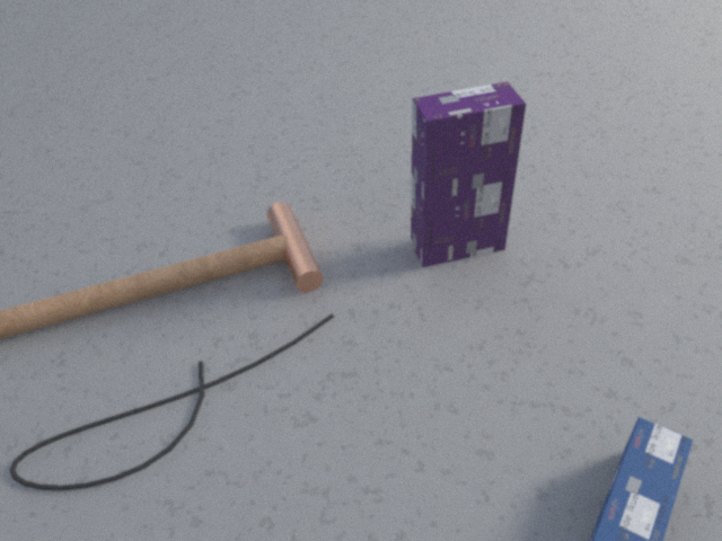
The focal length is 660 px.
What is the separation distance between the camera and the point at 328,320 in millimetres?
591

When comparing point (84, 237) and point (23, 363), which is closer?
point (23, 363)

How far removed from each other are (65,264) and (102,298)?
0.096 m

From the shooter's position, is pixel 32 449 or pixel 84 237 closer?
pixel 32 449

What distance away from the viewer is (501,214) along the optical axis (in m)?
0.614

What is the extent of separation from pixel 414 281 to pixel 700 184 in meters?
0.341

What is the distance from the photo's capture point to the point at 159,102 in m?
0.888

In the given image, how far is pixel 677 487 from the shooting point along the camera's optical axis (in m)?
0.418

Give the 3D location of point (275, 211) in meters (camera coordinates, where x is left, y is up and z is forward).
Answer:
(0.086, 0.060, 0.669)

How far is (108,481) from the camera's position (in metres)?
0.487

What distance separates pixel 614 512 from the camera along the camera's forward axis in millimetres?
408

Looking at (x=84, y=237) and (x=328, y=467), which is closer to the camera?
(x=328, y=467)

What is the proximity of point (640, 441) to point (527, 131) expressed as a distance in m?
0.454

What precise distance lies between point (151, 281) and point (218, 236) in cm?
10.0

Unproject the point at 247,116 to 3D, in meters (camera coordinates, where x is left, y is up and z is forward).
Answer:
(0.146, 0.199, 0.851)

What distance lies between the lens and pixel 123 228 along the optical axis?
70.1cm

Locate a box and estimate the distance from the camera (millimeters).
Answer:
(464, 171), 567 millimeters

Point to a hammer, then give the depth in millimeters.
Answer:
(176, 277), 613 millimeters

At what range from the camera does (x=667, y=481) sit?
42.1 centimetres
